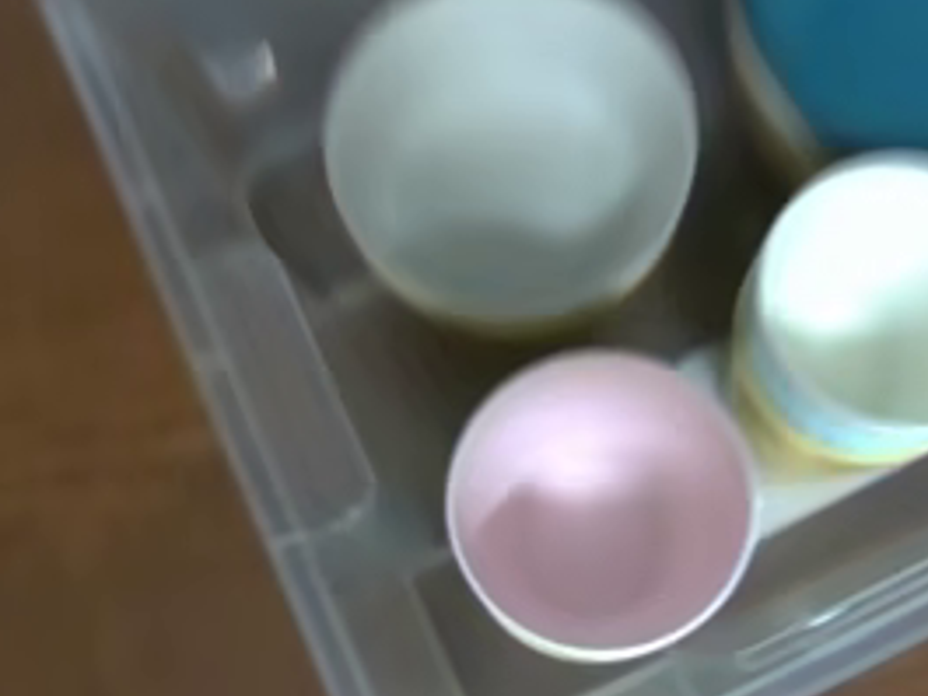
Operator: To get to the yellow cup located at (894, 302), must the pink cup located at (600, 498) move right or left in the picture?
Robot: Right
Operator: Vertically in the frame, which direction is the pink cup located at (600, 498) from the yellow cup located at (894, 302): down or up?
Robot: Down
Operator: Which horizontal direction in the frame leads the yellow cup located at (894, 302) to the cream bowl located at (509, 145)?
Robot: Left
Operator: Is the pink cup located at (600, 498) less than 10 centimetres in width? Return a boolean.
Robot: True
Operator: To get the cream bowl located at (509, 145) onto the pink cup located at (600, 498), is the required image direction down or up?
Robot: Down
